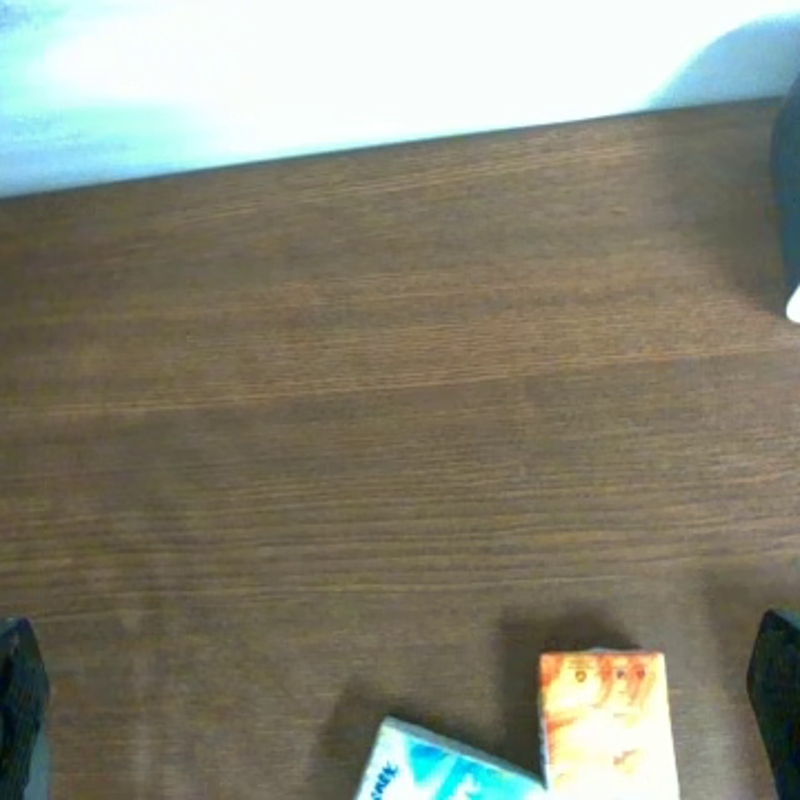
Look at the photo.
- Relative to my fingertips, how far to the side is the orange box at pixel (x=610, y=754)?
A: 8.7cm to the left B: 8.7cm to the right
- B
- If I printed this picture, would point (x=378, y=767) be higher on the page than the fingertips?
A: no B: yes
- A
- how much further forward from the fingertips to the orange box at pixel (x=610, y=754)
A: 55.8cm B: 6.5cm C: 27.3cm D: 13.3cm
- D
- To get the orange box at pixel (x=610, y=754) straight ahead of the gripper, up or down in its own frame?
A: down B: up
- A
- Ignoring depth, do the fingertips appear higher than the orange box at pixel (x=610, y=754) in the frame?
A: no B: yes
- B
